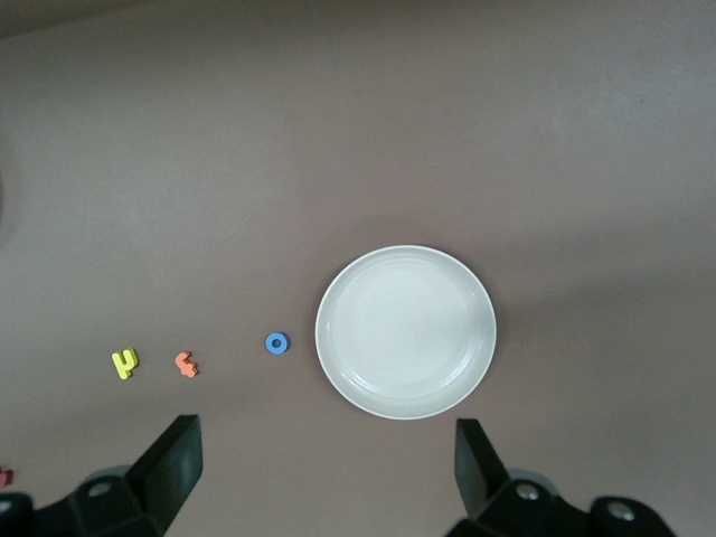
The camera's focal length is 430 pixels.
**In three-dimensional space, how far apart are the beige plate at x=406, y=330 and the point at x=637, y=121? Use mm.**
about 333 millimeters

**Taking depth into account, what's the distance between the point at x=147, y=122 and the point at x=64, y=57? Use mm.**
about 113 millimeters

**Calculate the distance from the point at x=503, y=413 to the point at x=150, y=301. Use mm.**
about 436 millimeters

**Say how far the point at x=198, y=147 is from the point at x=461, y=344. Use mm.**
about 368 millimeters

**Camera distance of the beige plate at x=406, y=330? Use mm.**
about 496 millimeters

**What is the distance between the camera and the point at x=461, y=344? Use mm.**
about 493 millimeters

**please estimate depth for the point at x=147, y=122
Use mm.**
about 476 millimeters

